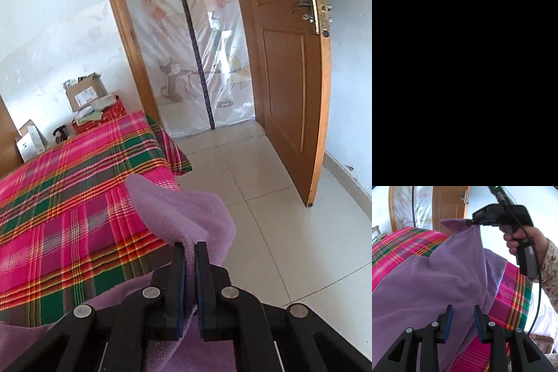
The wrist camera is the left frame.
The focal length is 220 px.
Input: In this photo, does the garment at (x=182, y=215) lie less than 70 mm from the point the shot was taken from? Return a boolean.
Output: false
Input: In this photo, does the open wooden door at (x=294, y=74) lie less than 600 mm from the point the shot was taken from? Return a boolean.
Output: false
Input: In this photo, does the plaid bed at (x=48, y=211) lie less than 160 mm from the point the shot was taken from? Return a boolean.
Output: false
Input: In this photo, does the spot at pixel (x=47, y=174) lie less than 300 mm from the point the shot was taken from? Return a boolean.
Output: false
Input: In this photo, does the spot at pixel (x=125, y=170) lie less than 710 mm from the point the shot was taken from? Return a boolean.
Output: true
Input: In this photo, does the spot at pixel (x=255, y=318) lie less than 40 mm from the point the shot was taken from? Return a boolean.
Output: false
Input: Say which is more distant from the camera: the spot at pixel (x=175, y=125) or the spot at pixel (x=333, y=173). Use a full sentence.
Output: Measured from the camera, the farther of the spot at pixel (x=175, y=125) and the spot at pixel (x=333, y=173) is the spot at pixel (x=175, y=125).
